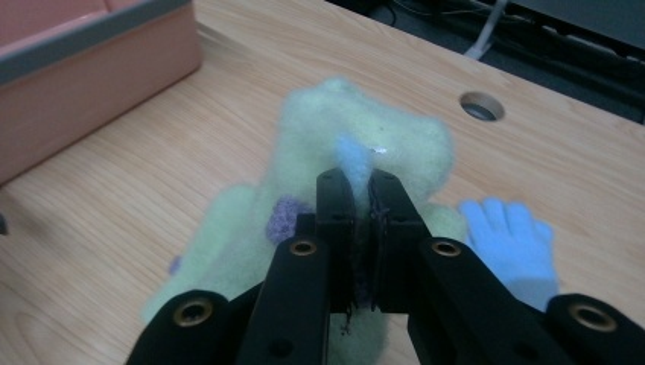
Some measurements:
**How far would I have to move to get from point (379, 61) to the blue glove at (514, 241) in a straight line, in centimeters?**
I'd say 25.1 cm.

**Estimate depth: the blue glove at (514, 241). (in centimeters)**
It's about 25.0 cm away.

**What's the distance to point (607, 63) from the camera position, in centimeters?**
Somewhere near 149.9 cm.

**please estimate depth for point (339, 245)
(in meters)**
0.073 m, roughly.

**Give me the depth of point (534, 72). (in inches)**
The depth is 58.7 in.

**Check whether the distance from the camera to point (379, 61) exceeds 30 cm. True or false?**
true

